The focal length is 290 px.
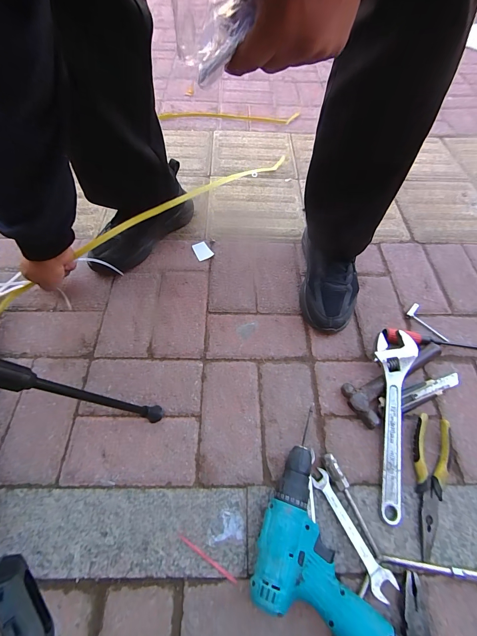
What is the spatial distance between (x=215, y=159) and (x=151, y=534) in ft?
2.891

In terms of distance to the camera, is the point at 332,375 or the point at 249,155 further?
the point at 249,155

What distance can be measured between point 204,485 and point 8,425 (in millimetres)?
322

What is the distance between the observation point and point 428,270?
2.140 ft

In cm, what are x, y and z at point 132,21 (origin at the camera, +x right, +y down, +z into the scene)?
(-14.9, -41.6, 40.6)

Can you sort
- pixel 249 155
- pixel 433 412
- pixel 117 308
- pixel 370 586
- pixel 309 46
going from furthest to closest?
pixel 249 155, pixel 117 308, pixel 433 412, pixel 370 586, pixel 309 46

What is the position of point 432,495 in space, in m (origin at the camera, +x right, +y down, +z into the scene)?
(0.272, 0.249, 0.407)

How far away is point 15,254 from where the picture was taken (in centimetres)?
64.2

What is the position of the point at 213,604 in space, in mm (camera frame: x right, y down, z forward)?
(-30, 351, 355)

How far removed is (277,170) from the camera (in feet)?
2.691

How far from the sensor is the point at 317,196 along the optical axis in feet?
1.683

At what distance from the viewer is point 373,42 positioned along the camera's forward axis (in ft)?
1.200

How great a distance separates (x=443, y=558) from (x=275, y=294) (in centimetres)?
46.8

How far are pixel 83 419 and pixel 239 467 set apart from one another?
25.7 cm

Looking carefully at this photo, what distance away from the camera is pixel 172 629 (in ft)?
1.129

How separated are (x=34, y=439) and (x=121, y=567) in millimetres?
222

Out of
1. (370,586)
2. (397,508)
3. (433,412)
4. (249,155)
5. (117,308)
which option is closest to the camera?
(370,586)

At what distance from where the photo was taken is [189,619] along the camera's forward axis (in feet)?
1.134

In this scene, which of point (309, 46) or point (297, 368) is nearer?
point (309, 46)

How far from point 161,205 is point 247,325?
30.4cm

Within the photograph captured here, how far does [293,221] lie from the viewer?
0.723 metres

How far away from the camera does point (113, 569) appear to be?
371 millimetres

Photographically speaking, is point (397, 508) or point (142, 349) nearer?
point (397, 508)
